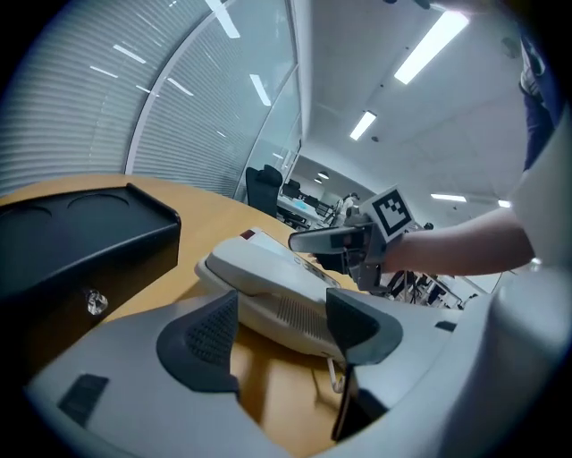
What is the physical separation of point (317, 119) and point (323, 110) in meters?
0.320

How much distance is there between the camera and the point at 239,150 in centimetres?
112.7

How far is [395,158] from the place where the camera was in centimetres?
333.5

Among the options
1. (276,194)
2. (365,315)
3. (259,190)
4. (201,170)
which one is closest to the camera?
(365,315)

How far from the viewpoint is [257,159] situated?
5.235 ft

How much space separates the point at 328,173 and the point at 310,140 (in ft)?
4.182

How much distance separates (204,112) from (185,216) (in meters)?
0.702

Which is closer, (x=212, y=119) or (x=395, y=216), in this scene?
(x=395, y=216)

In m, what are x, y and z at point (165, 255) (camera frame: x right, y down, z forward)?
(-0.150, 0.035, 0.135)

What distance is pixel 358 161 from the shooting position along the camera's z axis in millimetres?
3834

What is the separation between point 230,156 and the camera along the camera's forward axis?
1.048 meters

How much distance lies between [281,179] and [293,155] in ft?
8.572

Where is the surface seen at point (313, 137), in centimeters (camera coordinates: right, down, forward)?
(88.8, -285.4, 376.6)

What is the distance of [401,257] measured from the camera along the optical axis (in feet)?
0.528

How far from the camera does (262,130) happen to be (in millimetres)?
1296

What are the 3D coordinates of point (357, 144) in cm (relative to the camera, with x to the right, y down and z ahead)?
(222.8, -257.7, 351.5)

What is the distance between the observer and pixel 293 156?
3594mm

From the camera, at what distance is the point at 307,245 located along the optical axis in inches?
7.70

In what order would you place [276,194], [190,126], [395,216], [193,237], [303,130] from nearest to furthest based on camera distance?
1. [395,216]
2. [193,237]
3. [190,126]
4. [276,194]
5. [303,130]

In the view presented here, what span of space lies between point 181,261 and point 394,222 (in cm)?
32.5

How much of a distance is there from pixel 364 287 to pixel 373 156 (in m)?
4.940

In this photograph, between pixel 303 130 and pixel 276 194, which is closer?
pixel 276 194

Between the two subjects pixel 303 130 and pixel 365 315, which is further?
pixel 303 130
